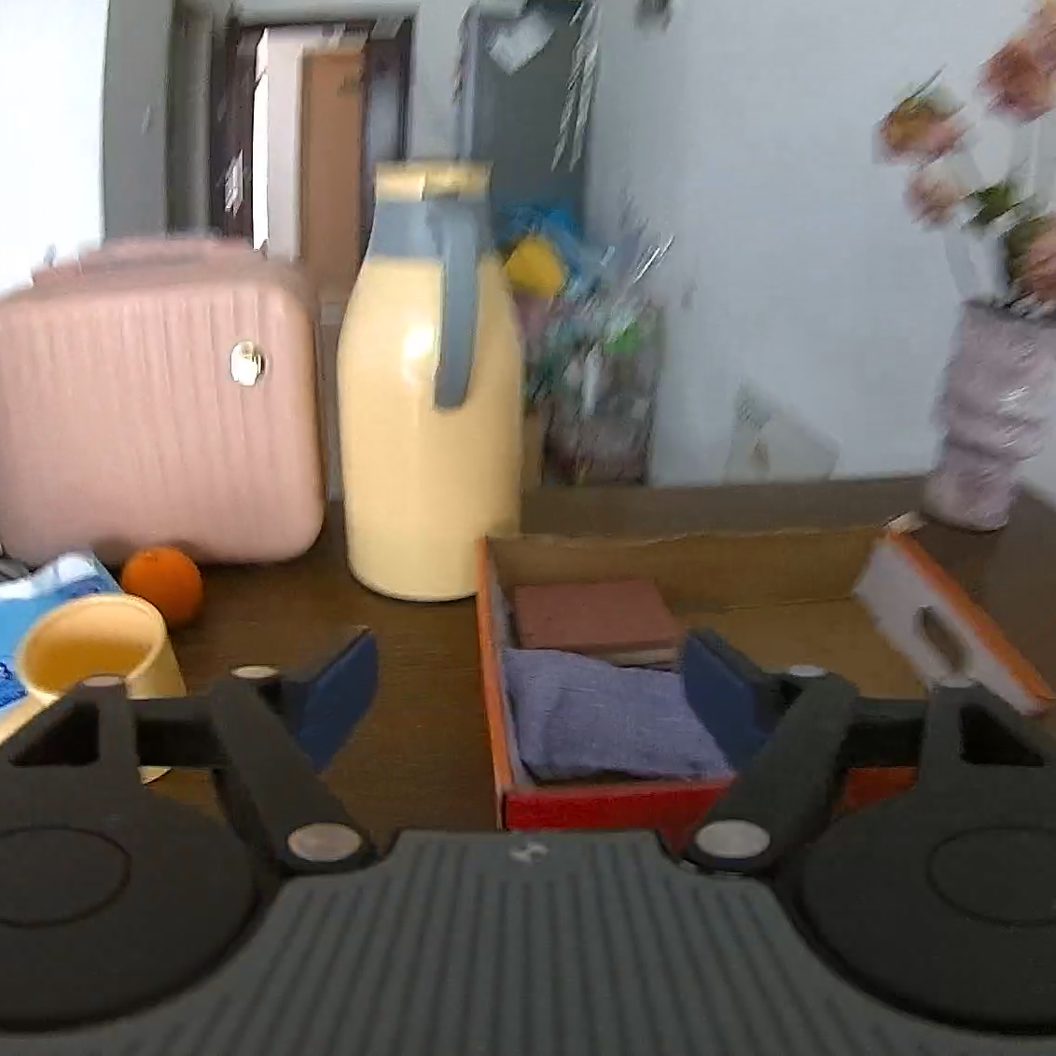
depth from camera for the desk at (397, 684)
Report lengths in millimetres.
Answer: approximately 439 millimetres
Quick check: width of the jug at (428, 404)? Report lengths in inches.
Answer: approximately 5.2 inches
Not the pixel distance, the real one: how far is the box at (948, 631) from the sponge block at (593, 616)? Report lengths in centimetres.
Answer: approximately 25.8 centimetres
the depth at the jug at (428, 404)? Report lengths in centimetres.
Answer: approximately 46.1 centimetres
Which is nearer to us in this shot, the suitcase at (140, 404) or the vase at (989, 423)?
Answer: the suitcase
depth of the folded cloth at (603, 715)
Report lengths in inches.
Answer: approximately 14.4 inches
